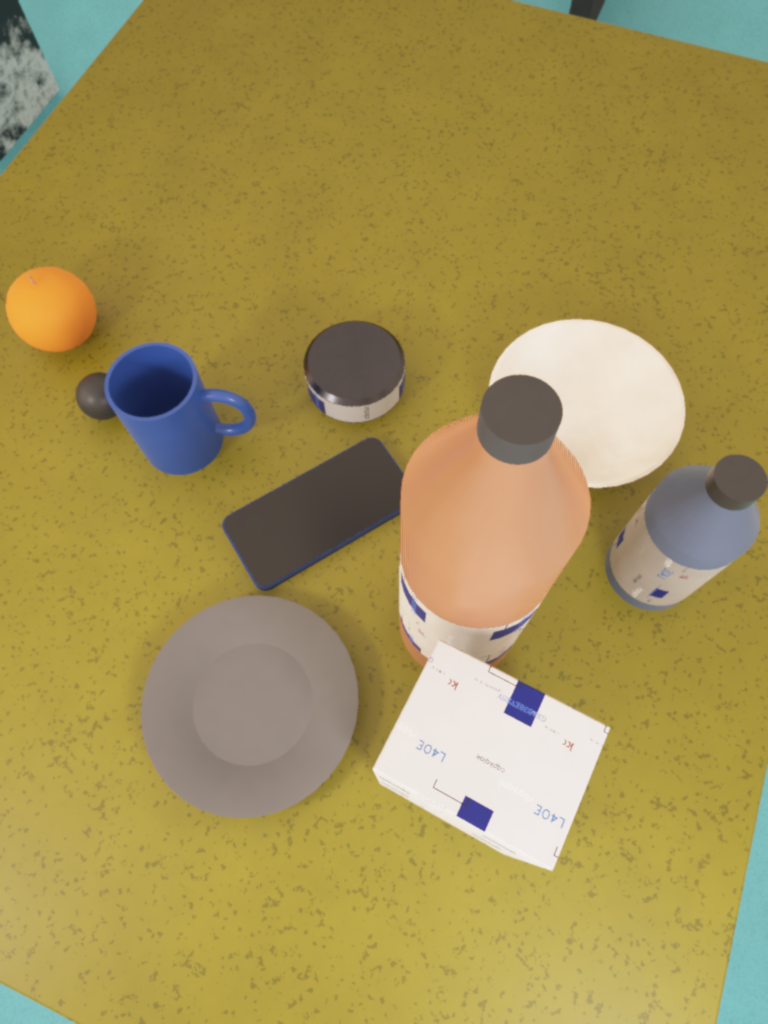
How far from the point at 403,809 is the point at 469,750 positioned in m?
0.17

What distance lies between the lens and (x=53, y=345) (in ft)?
2.04

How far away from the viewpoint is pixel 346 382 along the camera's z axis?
0.60 meters

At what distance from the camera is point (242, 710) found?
52.7 centimetres

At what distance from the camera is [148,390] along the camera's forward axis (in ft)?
1.94

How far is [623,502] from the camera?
0.59m

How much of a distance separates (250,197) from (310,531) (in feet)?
1.20

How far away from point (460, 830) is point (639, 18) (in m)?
1.98

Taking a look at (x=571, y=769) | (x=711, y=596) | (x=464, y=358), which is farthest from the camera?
(x=464, y=358)

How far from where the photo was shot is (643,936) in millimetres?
471

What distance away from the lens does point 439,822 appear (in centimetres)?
49.9

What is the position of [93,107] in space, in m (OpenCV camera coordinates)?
(-0.309, -0.431, 0.776)

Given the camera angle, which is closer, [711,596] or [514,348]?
[711,596]

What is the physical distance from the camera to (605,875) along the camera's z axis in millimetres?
485

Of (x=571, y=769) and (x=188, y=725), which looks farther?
(x=188, y=725)

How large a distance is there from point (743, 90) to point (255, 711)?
794 mm

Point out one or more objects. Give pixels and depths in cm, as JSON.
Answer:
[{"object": "phone", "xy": [316, 513], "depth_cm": 58.1}, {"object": "can", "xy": [355, 371], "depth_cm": 60.0}]

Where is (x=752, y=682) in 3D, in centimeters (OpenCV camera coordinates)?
(26.9, 12.5, 53.2)
